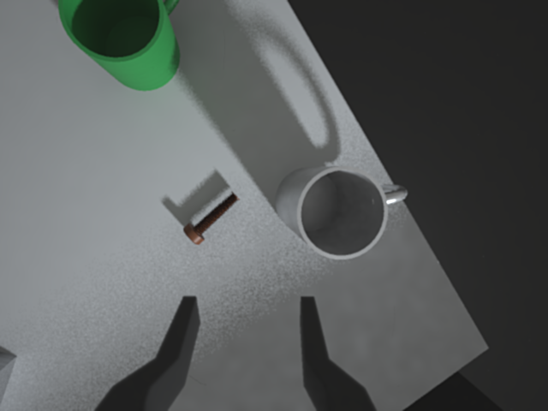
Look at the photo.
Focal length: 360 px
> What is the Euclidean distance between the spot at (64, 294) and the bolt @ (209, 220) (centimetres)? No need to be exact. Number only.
16
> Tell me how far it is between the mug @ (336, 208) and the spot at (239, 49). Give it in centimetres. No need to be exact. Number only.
19
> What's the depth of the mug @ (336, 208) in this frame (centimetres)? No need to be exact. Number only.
38
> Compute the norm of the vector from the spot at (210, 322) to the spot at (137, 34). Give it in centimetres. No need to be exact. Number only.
29
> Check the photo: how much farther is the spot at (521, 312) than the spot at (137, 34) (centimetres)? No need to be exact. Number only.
114
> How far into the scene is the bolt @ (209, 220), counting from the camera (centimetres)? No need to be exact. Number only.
35
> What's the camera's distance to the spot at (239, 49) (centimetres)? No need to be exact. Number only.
35
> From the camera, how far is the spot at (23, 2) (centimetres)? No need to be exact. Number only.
33
